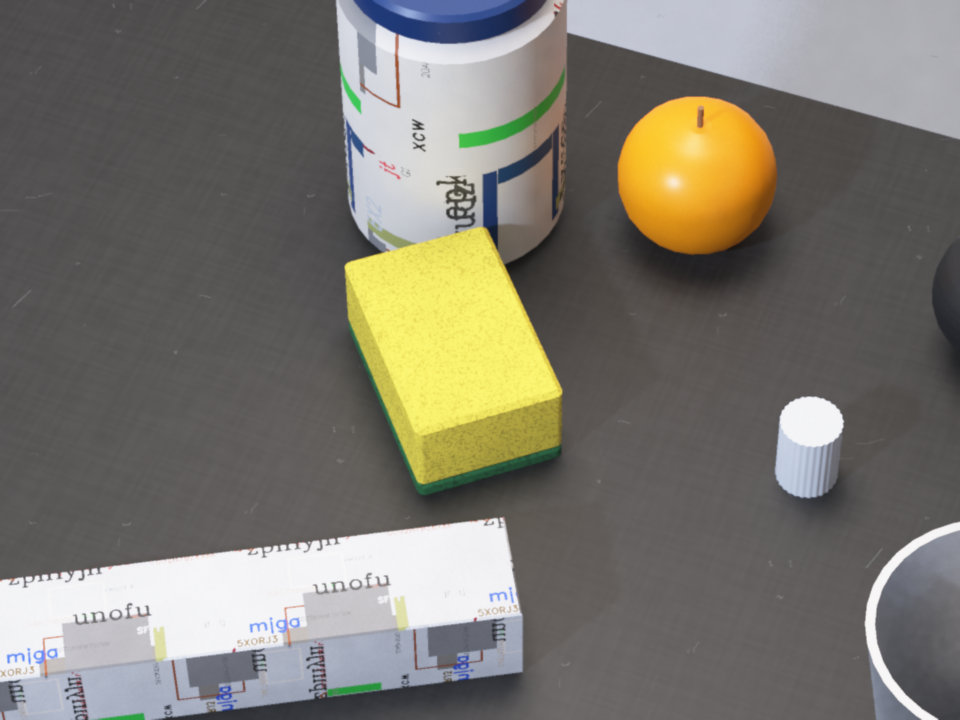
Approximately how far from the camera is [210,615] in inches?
47.88

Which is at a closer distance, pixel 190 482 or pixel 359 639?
pixel 359 639

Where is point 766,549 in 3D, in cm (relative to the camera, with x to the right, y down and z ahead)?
(10.6, 7.0, 127.7)

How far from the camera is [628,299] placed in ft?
4.440

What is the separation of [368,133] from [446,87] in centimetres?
5.3

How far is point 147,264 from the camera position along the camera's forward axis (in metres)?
1.368

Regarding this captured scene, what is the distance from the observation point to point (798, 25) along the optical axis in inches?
94.29

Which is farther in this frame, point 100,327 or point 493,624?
point 100,327

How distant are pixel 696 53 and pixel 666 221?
41.72 inches

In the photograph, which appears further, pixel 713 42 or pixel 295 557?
pixel 713 42

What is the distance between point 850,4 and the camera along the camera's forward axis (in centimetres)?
240.7

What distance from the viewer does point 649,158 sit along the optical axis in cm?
133.3

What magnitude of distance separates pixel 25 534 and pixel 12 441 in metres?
0.044

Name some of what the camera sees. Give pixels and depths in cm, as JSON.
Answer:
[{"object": "sponge", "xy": [454, 360], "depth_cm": 128.4}]

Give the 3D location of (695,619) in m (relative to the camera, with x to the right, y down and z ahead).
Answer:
(0.079, 0.095, 1.258)

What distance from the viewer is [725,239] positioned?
4.400 feet

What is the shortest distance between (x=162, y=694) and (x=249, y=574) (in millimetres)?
52

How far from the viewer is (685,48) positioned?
2383 millimetres
